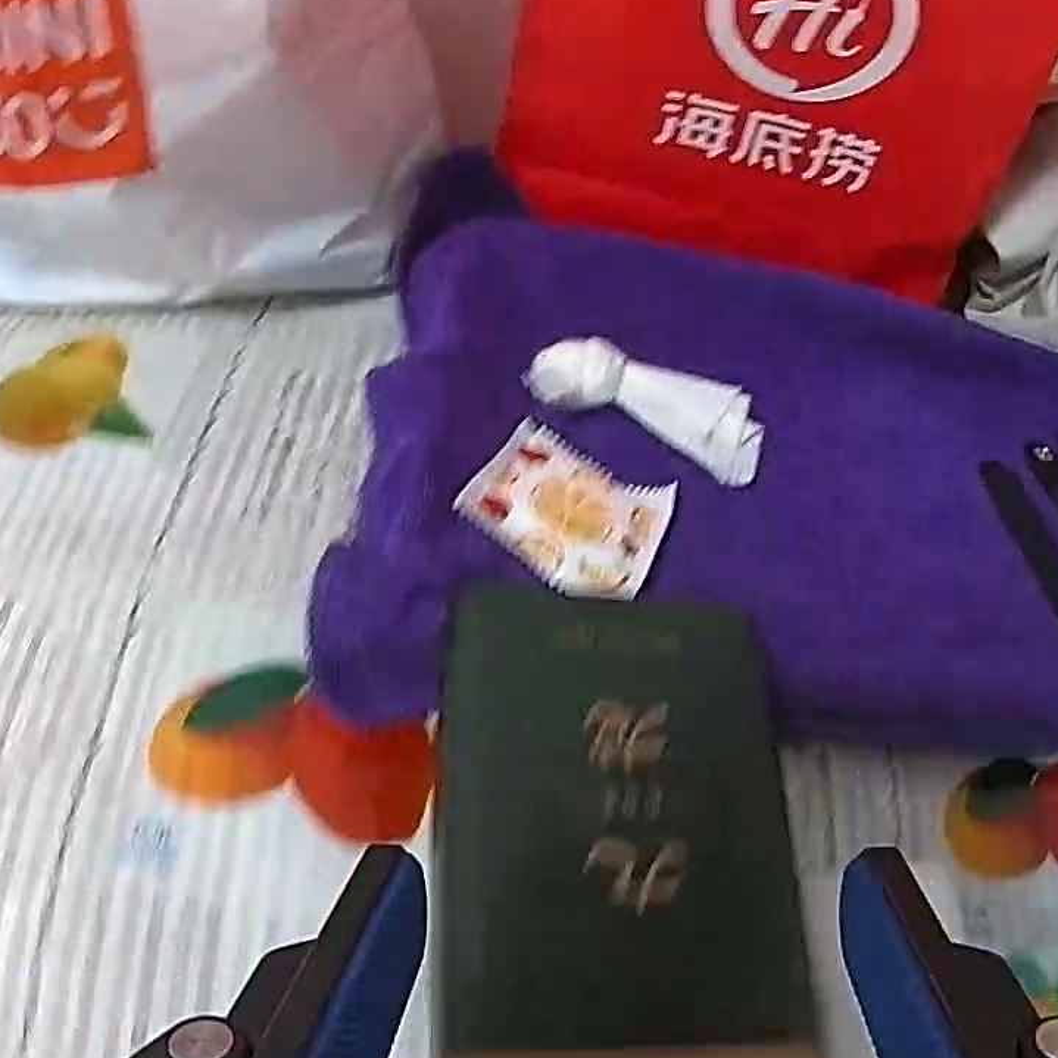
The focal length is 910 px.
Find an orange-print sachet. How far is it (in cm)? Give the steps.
Position in the image: (568, 512)
Opposite edges: (476, 476), (657, 555)
Size in pixels = sqrt((657 - 476)**2 + (555 - 476)**2) = 197 px
Real size ~ 6.5 cm
Depth = focal length * real size / size in pixels = 910 * 6.5 / 197 = 30.0 cm
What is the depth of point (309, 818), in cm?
23.2
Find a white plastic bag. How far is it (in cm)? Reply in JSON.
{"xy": [105, 56], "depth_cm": 20.7}
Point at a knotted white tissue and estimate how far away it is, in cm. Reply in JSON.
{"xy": [649, 395], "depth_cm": 33.9}
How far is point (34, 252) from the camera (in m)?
0.282
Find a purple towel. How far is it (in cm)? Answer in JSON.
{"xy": [796, 527], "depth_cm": 33.3}
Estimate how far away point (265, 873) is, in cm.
22.1
